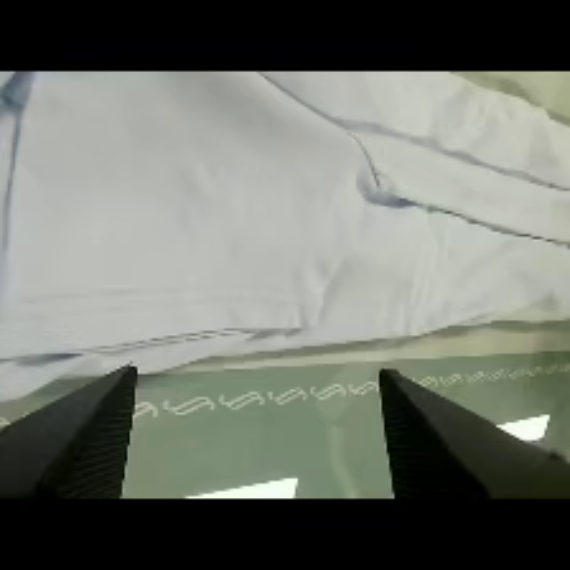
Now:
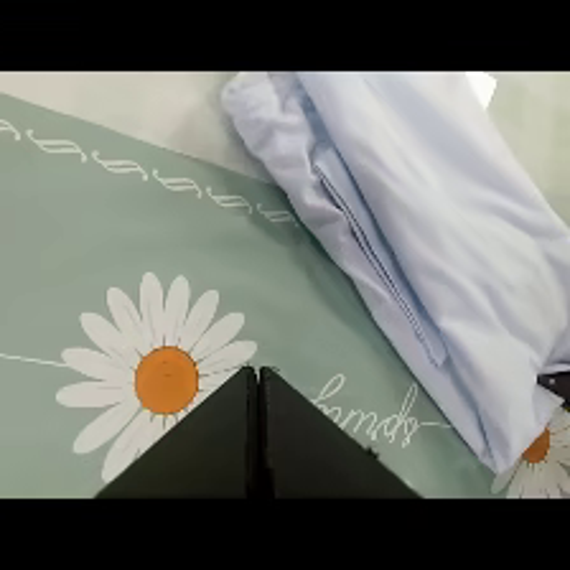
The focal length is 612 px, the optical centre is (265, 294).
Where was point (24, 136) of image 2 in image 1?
out of view
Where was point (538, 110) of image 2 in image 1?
[513, 185]
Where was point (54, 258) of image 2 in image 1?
out of view
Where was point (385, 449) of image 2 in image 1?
out of view
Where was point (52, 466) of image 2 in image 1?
out of view
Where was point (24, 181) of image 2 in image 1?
out of view
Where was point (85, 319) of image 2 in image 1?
out of view
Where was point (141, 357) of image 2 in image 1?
out of view
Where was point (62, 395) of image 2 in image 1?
out of view
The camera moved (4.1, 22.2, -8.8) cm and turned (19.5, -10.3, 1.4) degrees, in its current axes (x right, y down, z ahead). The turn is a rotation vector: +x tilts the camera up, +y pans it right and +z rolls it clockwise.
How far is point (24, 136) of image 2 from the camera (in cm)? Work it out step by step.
In image 1: out of view, so can't triangulate
Depth ≈ 31.6 cm
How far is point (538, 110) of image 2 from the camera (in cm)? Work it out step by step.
In image 1: (513, 185)
Lens distortion: small
With the camera's turn undone = (513, 185) rotated by (-19.5, 10.3, -1.4) degrees = (652, 387)
Parallax in y = 387 - 110 = 277 px
Pixels from centre = 387 - 294 = 93 px
Depth = (focal length * move down - pixels from centre * move ahead) / parallax = (612 * 22.2 - 93 * (-8.8)) / 277 = (13586.4 - (-818.4)) / 277 = 14404.8 / 277 = 52.0 cm
